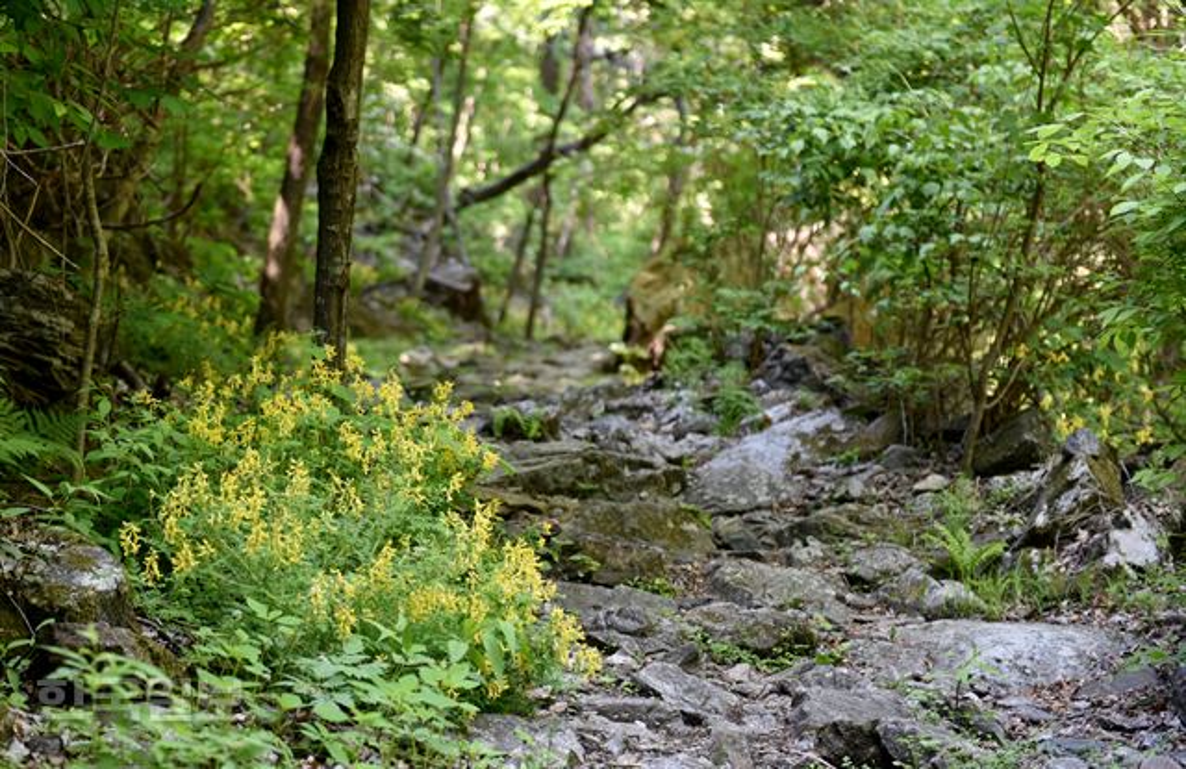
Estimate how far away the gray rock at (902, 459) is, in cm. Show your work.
Edge pixels: (877, 460), (921, 456)
Real size ~ 36.7 cm
Apparent size = sqrt((921 - 877)**2 + (460 - 456)**2) = 44 px
Focal length ~ 1260 px
Distance = focal length * real size / apparent size = 1260 * 36.7 / 44 = 1051.0 cm
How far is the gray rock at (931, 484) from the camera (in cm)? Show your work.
Edge pixels: (911, 487), (950, 480)
Real size ~ 30.0 cm
Apparent size = sqrt((950 - 911)**2 + (487 - 480)**2) = 40 px
Distance = focal length * real size / apparent size = 1260 * 30.0 / 40 = 945.0 cm
